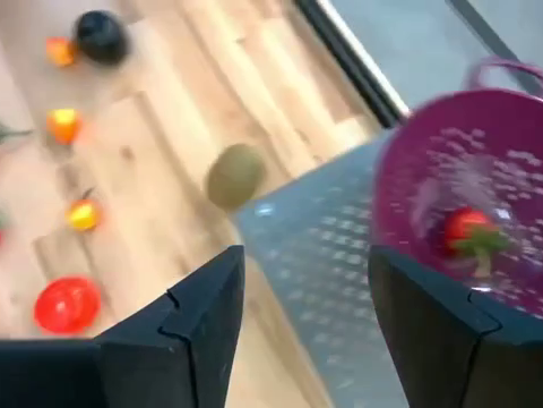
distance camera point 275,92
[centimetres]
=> 44.7 centimetres
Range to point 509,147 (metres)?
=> 0.236 metres
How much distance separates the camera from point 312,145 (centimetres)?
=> 42.9 centimetres
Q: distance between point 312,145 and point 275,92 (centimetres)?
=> 8.2 centimetres
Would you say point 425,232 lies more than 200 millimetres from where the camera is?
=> yes
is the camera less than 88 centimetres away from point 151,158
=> yes
